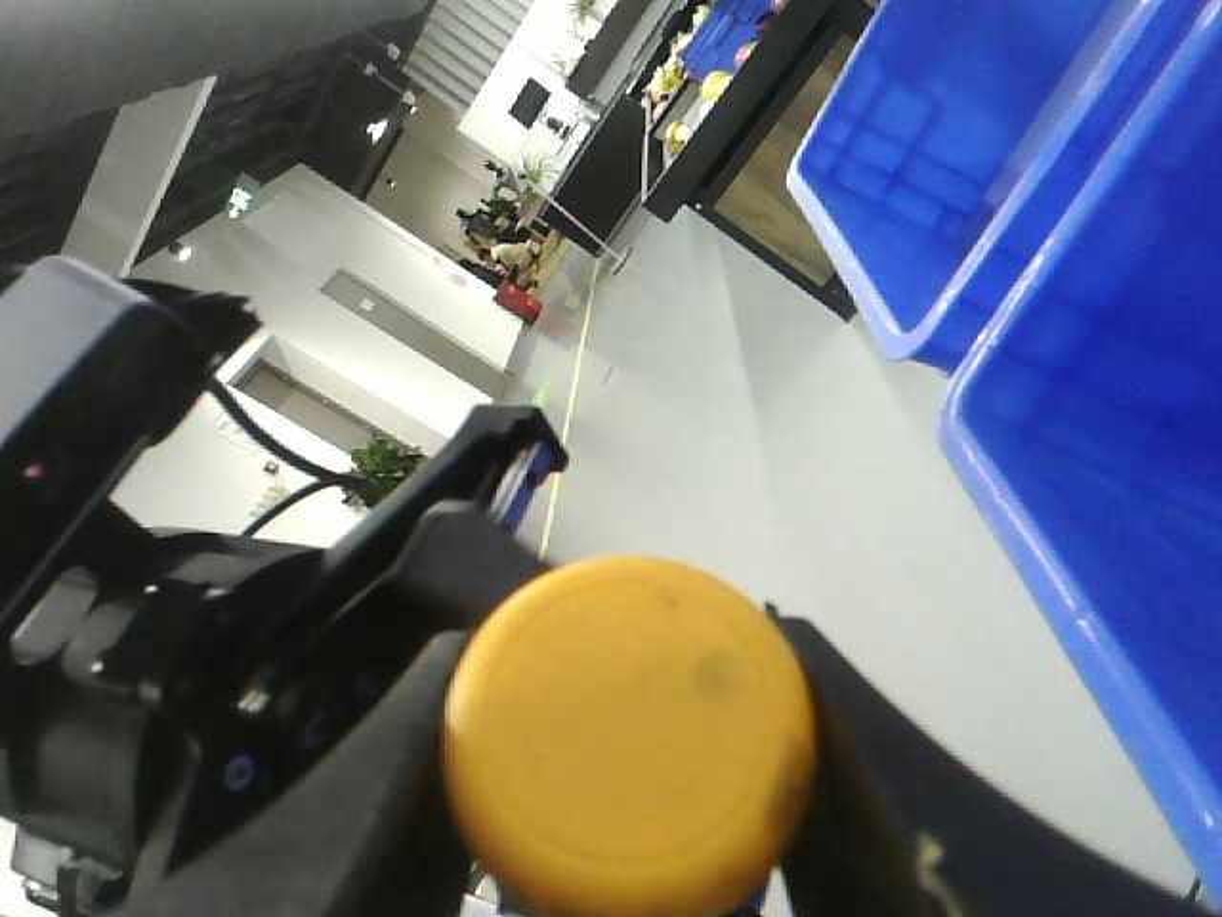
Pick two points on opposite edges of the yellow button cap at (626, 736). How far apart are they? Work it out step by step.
True size ≈ 3.6 cm
Edge pixels: (443, 736), (816, 736)
Size in pixels = 816 - 443 = 373 px
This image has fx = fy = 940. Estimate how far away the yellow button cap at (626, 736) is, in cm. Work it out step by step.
Distance = focal length * true size / size in pixels = 940 * 3.6 / 373 = 9.1 cm
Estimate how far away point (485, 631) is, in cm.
9.7
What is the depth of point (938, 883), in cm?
6.3
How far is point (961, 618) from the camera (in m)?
1.61
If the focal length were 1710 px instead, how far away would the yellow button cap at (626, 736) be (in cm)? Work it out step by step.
Distance = focal length * true size / size in pixels = 1710 * 3.6 / 373 = 16.5 cm
